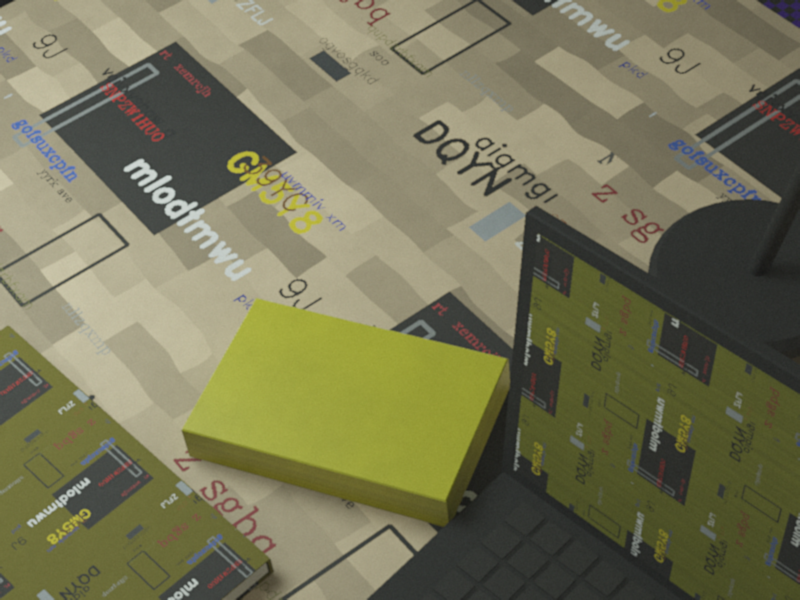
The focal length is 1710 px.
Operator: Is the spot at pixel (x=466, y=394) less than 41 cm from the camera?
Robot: No.
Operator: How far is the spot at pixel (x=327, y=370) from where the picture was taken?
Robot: Roughly 99.7 cm.
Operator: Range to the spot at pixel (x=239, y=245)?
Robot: Roughly 110.7 cm.
